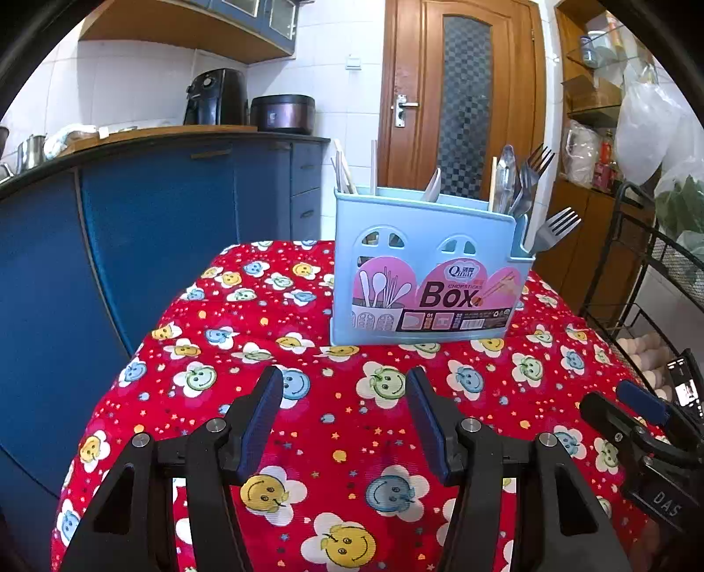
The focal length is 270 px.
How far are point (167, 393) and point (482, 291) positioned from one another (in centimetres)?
27.7

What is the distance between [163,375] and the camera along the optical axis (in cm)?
18.7

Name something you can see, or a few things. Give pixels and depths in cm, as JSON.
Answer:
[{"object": "pale blue utensil box", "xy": [422, 281], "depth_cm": 20.8}, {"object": "white spoon", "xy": [434, 186], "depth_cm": 18.1}]

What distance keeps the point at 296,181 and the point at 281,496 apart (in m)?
1.16

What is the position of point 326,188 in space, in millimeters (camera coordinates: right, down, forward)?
(-110, -616, 1398)

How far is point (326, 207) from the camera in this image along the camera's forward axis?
145.8 centimetres

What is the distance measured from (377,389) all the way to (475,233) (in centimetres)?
14.1

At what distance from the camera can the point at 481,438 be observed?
67mm

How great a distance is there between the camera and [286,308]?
30.0 centimetres

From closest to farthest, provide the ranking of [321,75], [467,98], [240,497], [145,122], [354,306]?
1. [240,497]
2. [354,306]
3. [145,122]
4. [467,98]
5. [321,75]

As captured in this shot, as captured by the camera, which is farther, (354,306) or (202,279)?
(202,279)

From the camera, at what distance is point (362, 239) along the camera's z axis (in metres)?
0.19

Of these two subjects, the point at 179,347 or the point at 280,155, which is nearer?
the point at 179,347

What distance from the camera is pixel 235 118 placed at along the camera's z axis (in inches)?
30.49

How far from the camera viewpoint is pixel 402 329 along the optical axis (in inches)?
9.21

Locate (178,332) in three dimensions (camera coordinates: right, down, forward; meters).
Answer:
(-0.181, 0.033, 0.253)

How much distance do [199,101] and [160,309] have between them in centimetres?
74.8

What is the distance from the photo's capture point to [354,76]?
1.04 meters
